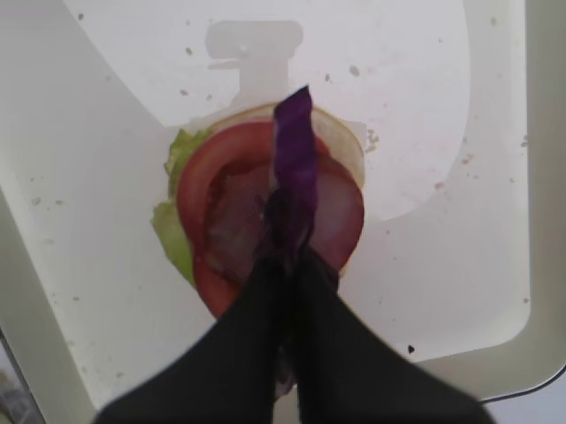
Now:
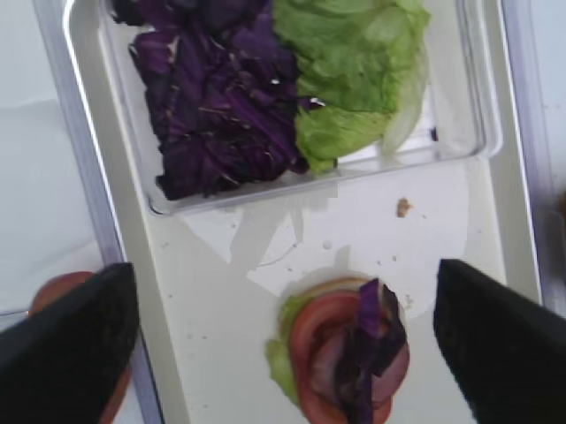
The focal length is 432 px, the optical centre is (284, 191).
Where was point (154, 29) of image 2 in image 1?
out of view
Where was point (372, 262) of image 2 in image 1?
[319, 79]
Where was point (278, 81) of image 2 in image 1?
out of view
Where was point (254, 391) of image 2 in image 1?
[145, 276]
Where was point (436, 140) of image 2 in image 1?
out of view
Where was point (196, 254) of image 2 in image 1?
[22, 67]
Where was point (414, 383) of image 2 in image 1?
[376, 260]
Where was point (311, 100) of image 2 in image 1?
out of view
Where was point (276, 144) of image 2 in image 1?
out of view
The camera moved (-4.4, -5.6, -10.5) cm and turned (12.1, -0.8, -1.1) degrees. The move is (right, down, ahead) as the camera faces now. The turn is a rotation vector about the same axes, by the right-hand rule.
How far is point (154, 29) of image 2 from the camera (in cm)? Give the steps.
Match in image 1: out of view, so can't triangulate
Estimated depth: about 26.3 cm
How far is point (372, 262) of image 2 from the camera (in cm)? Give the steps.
Match in image 1: (319, 79)
Lens distortion: small
Without the rotation = (319, 79) rotated by (-12.1, 0.8, 1.1) degrees = (325, 173)
Parallax in y = 173 - 262 = -89 px
Pixels from centre = 173 - 191 = -18 px
Depth = (focal length * move down - pixels from centre * move ahead) / parallax = (432 * (-5.6) - (-18) * (-10.5)) / (-89) = (-2419.2 - 189) / (-89) = -2608.2 / (-89) = 29.3 cm
